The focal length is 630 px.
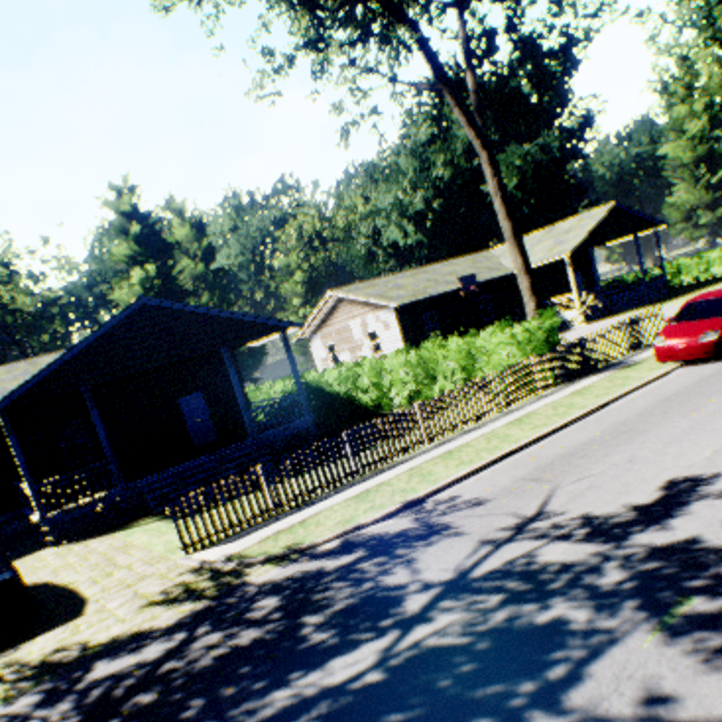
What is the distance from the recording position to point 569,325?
4106cm

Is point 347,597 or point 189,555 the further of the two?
point 189,555

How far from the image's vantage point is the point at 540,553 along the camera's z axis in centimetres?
836

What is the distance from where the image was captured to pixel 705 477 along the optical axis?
9.50 metres

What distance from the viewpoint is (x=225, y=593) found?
33.4ft

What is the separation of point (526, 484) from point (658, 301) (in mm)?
34164

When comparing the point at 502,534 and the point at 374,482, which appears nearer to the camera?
the point at 502,534

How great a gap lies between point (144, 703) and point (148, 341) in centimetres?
1547

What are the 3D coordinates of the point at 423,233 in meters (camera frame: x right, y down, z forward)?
(5.68, -11.20, 60.54)

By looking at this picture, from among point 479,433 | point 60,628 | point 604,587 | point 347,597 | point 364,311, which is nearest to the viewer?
point 604,587

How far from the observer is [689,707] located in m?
4.72

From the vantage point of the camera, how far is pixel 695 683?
16.3ft

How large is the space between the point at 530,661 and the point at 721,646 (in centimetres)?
167

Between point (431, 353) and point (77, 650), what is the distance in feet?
57.2

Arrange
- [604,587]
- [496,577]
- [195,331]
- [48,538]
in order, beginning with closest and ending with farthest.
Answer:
[604,587]
[496,577]
[48,538]
[195,331]

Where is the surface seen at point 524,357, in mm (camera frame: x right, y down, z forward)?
(5368, 29, 21253)

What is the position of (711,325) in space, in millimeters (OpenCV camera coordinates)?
(9556, -814, 17904)

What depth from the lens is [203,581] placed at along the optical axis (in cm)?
1109

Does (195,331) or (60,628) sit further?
(195,331)

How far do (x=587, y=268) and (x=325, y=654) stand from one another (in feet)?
153

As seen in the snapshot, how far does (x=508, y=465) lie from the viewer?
13348mm

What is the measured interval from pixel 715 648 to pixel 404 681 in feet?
9.50

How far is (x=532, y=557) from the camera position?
27.2 ft
